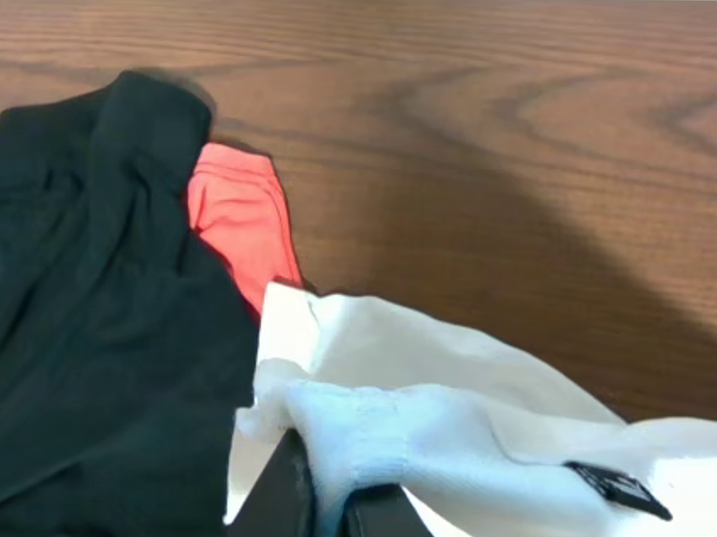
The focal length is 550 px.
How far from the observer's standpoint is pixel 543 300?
0.376 meters

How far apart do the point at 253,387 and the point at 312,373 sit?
0.129ft

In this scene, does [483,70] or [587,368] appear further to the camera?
[483,70]

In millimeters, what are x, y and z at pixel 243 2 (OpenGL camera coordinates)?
(-96, 220, -445)

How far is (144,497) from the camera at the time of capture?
0.337m

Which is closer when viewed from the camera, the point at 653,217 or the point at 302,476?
the point at 302,476

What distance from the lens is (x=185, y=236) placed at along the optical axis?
378 mm

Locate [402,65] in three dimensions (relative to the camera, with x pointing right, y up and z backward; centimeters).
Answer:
(3.3, 15.7, -42.4)

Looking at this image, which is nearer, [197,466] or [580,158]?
[197,466]

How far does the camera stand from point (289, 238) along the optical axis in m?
0.386

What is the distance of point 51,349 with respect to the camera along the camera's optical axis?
364 millimetres

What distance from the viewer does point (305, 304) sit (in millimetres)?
369

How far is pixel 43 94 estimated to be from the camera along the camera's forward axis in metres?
0.431

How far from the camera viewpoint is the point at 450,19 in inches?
17.03

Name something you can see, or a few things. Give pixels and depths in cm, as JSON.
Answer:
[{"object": "black garment", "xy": [0, 343], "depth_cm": 36.3}]

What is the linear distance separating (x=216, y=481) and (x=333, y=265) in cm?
16.0

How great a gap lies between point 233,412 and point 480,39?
0.330 meters

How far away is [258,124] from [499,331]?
0.761 feet
